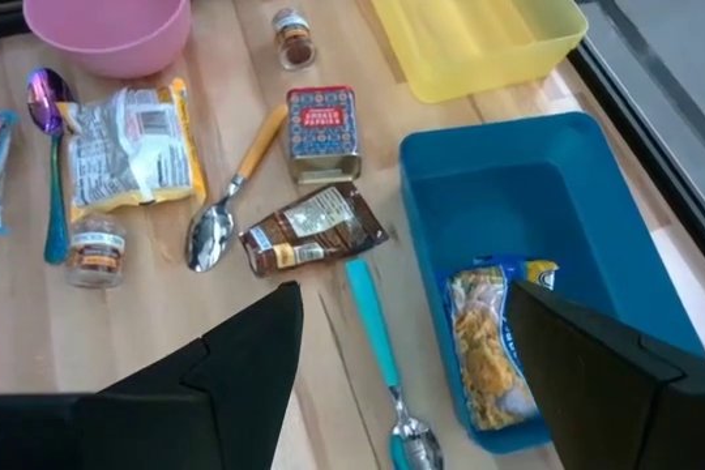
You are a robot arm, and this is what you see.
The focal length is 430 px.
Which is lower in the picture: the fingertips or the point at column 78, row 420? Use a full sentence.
The point at column 78, row 420 is lower in the picture.
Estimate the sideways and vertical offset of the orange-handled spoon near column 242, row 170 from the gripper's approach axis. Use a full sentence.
It's 5.5 inches left and 1.3 inches down in the gripper's frame.
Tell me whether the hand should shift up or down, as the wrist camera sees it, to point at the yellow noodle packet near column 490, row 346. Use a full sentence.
In the wrist camera image, pointing straight at the yellow noodle packet near column 490, row 346 requires the gripper to move down.
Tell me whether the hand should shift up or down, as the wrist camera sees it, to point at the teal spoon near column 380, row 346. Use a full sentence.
In the wrist camera image, pointing straight at the teal spoon near column 380, row 346 requires the gripper to move down.
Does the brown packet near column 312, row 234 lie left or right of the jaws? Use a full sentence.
Relative to my fingers, the brown packet near column 312, row 234 is on my left.
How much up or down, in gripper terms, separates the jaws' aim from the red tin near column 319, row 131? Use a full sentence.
The up/down move of the end effector in its own frame that lines it up with the red tin near column 319, row 131 is 0.2 inches up.
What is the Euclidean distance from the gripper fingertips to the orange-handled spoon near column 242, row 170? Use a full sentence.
The gap from the gripper tips to the orange-handled spoon near column 242, row 170 is around 13.4 inches.
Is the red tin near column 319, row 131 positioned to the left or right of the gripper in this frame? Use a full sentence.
Horizontally, the red tin near column 319, row 131 is offset from the gripper to the left.
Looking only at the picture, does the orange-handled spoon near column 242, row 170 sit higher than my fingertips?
Yes.
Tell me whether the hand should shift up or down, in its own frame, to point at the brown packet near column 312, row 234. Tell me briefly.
It's down.
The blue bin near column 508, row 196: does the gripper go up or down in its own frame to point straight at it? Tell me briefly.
It's down in the gripper's frame.
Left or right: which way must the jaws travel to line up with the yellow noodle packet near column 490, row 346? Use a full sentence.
From the hand's current position, the yellow noodle packet near column 490, row 346 is to the right.
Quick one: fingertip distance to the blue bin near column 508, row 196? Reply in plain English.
Distance from the fingertips to the blue bin near column 508, row 196: 13.4 inches.
